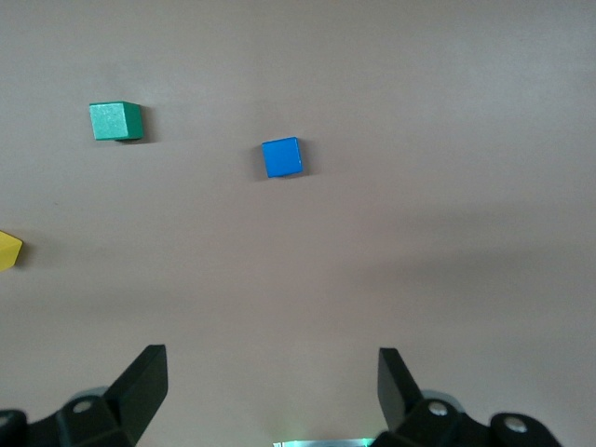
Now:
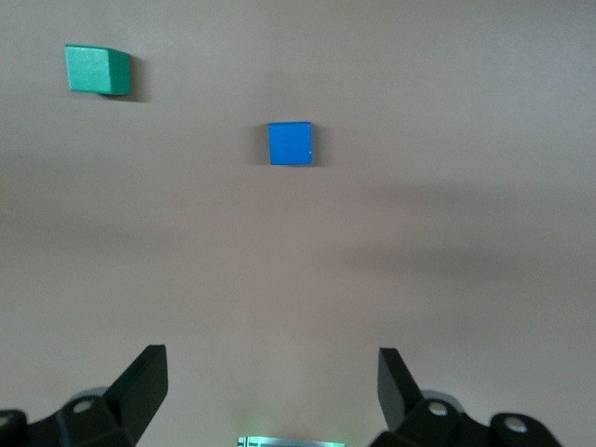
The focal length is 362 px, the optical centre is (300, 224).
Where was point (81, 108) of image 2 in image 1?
[104, 155]
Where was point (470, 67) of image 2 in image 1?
[426, 71]
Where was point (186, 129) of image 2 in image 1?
[193, 160]
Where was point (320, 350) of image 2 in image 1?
[338, 345]
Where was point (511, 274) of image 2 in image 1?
[501, 247]
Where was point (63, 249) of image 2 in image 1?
[98, 280]
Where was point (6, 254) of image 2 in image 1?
[50, 292]
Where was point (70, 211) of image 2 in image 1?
[101, 245]
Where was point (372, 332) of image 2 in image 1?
[383, 321]
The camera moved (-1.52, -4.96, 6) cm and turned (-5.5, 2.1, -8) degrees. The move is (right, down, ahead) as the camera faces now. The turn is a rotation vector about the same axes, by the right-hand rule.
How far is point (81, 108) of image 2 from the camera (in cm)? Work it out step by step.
Match in image 1: (104, 155)
Lens distortion: small
Without the rotation = (104, 155) rotated by (5.5, -2.1, 8) degrees = (95, 87)
Parallax in y = 87 - 108 = -21 px
Pixels from centre = 87 - 224 = -137 px
Depth = (focal length * move down - pixels from centre * move ahead) / parallax = (362 * (-4.96) - (-137) * 6) / (-21) = (-1795.52 - (-822)) / (-21) = -973.52 / (-21) = 46.4 cm
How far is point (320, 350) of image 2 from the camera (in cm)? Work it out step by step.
Match in image 1: (338, 345)
Lens distortion: small
Without the rotation = (338, 345) rotated by (5.5, -2.1, 8) degrees = (310, 310)
Parallax in y = 310 - 350 = -40 px
Pixels from centre = 310 - 224 = 86 px
Depth = (focal length * move down - pixels from centre * move ahead) / parallax = (362 * (-4.96) - 86 * 6) / (-40) = (-1795.52 - 516) / (-40) = -2311.52 / (-40) = 57.8 cm
